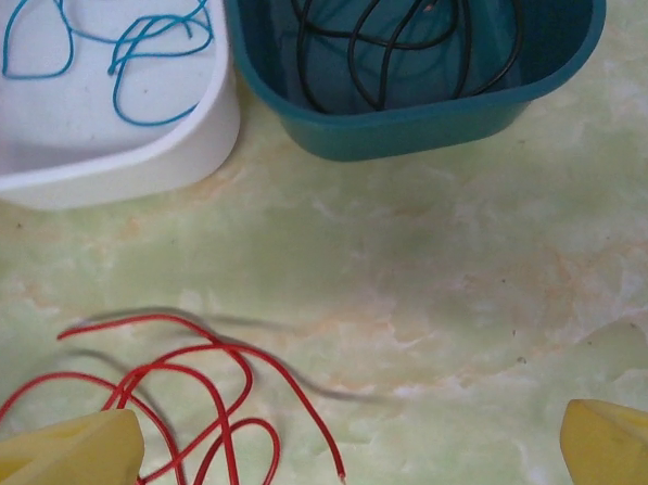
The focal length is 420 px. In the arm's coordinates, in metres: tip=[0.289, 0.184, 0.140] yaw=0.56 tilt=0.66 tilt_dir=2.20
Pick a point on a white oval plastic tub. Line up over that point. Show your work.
White oval plastic tub: pixel (65, 152)
Going straight down, the gripper lands at: (362, 387)
Gap right in the picture ≈ -0.169 m
Gap up in the picture ≈ 0.135 m
Picture right, in the arm's axes = (cos(yaw), sin(yaw)) = (cos(0.56), sin(0.56)) = (0.847, 0.531)
Picture up, in the arm's axes = (-sin(yaw), cos(yaw)) = (-0.531, 0.847)
Move = gap right * picture right + gap up * picture up = -0.169 * (0.847, 0.531) + 0.135 * (-0.531, 0.847) = (-0.215, 0.025) m
Target = tip + move = (0.289, 0.184) + (-0.215, 0.025) = (0.074, 0.209) m
Distance to move = sqrt((-0.215)^2 + 0.025^2) = 0.216 m
Lined up before the move (within 0.02 m)? 0.216 >= 0.02, so no
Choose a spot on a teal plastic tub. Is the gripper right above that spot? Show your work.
Teal plastic tub: pixel (420, 119)
Going straight down, the gripper lands at: (362, 387)
Gap right in the picture ≈ 0.028 m
Gap up in the picture ≈ 0.111 m
Picture right, in the arm's axes = (cos(yaw), sin(yaw)) = (cos(0.56), sin(0.56)) = (0.847, 0.531)
Picture up, in the arm's axes = (-sin(yaw), cos(yaw)) = (-0.531, 0.847)
Move = gap right * picture right + gap up * picture up = 0.028 * (0.847, 0.531) + 0.111 * (-0.531, 0.847) = (-0.035, 0.109) m
Target = tip + move = (0.289, 0.184) + (-0.035, 0.109) = (0.254, 0.293) m
Distance to move = sqrt((-0.035)^2 + 0.109^2) = 0.114 m
Lined up (within 0.02 m)? 0.114 >= 0.02, so no
